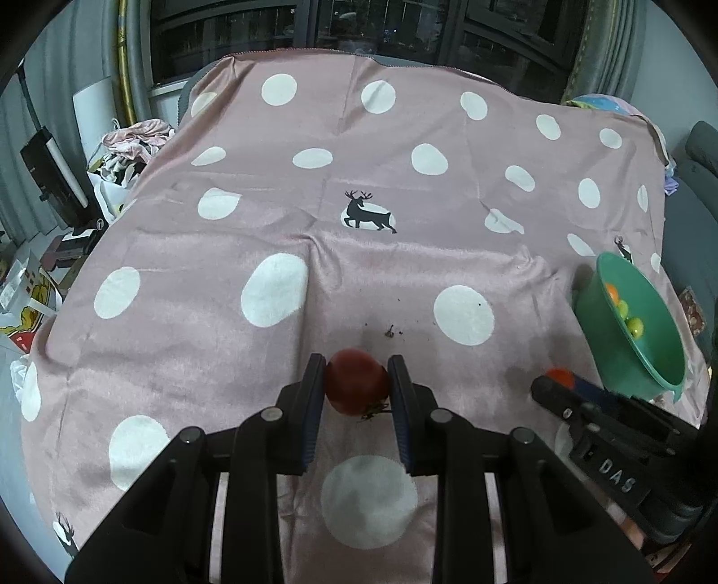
Query: Taking depth into account, what's the distance between the spot at pixel (498, 150) and the red tomato at pixel (357, 381), in millimetres?
Result: Around 543 mm, point to point.
Query: The spot at pixel (416, 333) from the spot at pixel (477, 125), distance, in millimetres?
Result: They're about 456 mm apart.
Query: Assess if the spot at pixel (131, 317) is at a larger distance from the camera than the red tomato at pixel (357, 381). (Y/N)
Result: Y
Query: between the spot at pixel (532, 256) and the spot at pixel (416, 333) which is further from camera
Result: The more distant is the spot at pixel (532, 256).
